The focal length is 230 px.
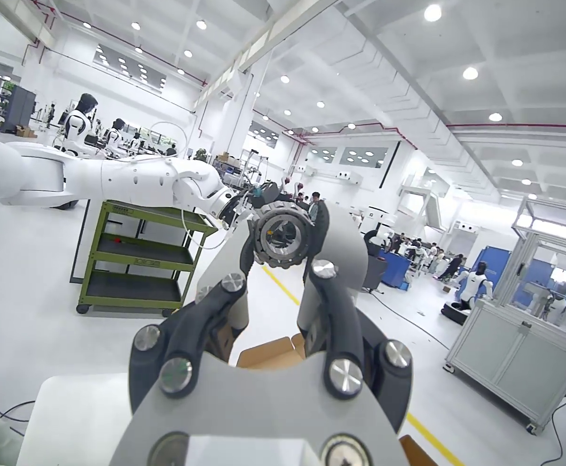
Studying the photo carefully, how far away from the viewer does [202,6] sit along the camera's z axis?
3840mm

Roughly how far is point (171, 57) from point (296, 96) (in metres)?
3.854

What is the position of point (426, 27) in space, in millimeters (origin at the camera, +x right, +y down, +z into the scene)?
(2218, -3148, 3133)

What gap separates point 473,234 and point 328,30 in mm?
6229

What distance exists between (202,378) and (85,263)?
6.709 ft

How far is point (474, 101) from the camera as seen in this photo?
4.228 m

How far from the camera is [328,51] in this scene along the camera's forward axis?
3.845 metres

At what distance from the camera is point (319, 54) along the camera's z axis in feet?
13.115

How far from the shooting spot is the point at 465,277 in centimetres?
417.9

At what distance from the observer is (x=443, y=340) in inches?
117.94

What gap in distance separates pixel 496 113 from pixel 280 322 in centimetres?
586.0

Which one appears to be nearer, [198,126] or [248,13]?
[248,13]

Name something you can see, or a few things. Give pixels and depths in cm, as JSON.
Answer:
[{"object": "green cart", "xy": [137, 258], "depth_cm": 138.4}]

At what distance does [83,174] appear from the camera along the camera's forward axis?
382 mm

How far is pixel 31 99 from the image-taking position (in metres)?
3.135

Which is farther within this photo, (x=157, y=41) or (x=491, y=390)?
(x=157, y=41)

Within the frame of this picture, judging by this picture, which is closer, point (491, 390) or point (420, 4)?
point (491, 390)

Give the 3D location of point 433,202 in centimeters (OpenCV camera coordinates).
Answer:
(431.1, -87.9, 651.3)
